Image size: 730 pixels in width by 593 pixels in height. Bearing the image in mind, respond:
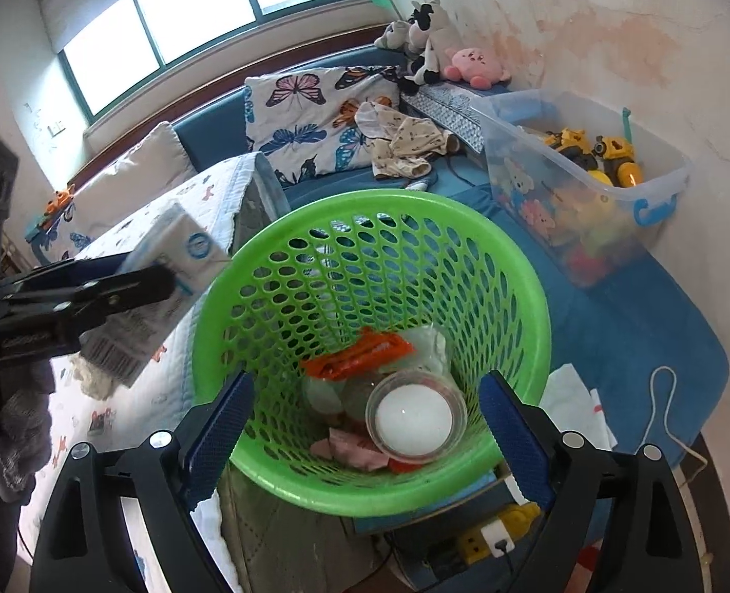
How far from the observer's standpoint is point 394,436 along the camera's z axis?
27.6 centimetres

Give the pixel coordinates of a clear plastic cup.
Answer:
[416,417]

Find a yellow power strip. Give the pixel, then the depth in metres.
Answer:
(473,542), 0.289 metres

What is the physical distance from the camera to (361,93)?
98.0 cm

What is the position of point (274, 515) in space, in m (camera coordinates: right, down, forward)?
(-0.069, 0.167, 0.193)

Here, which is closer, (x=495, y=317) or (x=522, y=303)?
(x=522, y=303)

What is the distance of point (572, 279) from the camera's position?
0.523 meters

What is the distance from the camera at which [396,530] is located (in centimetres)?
34.6

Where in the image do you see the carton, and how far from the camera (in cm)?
(181,258), 14.7 cm

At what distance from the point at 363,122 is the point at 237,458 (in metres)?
1.040

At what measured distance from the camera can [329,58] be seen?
104.0 centimetres

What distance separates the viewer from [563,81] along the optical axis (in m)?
0.556

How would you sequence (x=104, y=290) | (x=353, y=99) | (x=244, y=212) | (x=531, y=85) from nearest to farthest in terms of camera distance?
(x=104, y=290) < (x=244, y=212) < (x=531, y=85) < (x=353, y=99)

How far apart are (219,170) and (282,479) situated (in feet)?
1.753

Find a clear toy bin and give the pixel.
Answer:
(580, 188)

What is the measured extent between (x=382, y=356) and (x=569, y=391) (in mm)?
322

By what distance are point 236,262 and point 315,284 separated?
10.1cm

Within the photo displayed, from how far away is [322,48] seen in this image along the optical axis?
3.793ft

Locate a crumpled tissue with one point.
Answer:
(97,383)

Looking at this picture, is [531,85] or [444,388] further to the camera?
[531,85]

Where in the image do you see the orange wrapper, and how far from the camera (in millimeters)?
[359, 355], 339 millimeters

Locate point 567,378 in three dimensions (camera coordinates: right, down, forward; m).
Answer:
(0.323, 0.134, 0.421)

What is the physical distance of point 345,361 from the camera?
0.338 meters
